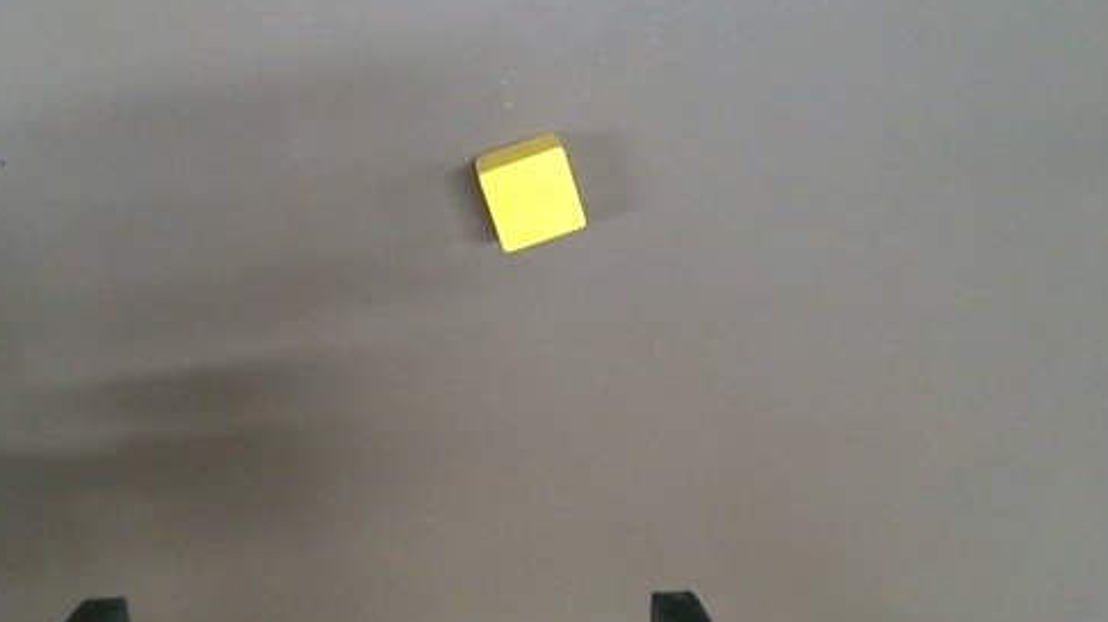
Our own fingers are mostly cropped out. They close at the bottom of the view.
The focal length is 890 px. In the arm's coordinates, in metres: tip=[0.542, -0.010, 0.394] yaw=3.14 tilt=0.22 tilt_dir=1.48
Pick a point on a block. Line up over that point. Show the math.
Block: pixel (527, 183)
Going straight down, the gripper lands at: (436, 170)
Error right in the image: about 0.052 m
Error up in the image: about 0.000 m
Image right, in the arm's axes = (cos(yaw), sin(yaw)) = (cos(3.14), sin(3.14)) = (-1.000, 0.002)
Image up, in the arm's axes = (-sin(yaw), cos(yaw)) = (-0.002, -1.000)
Move = error right * image right + error up * image up = 0.052 * (-1.000, 0.002) + 0.000 * (-0.002, -1.000) = (-0.052, 0.000) m
New position = tip + move = (0.542, -0.010) + (-0.052, 0.000) = (0.490, -0.010) m
Length of the move = sqrt((-0.052)^2 + 0.000^2) = 0.052 m
Lined up already (within 0.02 m)? 0.052 >= 0.02, so no
